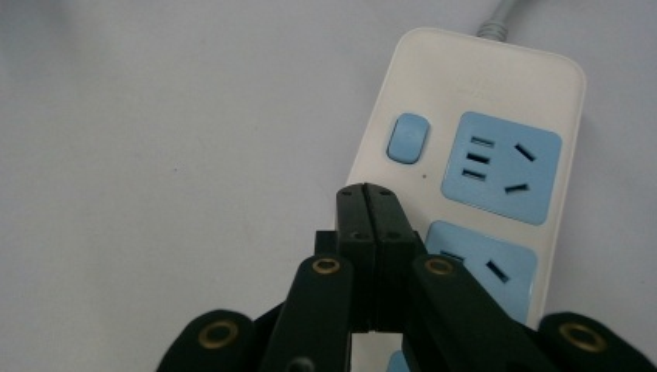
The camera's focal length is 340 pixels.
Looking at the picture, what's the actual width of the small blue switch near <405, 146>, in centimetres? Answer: 1.1 cm
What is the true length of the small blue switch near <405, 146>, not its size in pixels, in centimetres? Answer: 1.9 cm
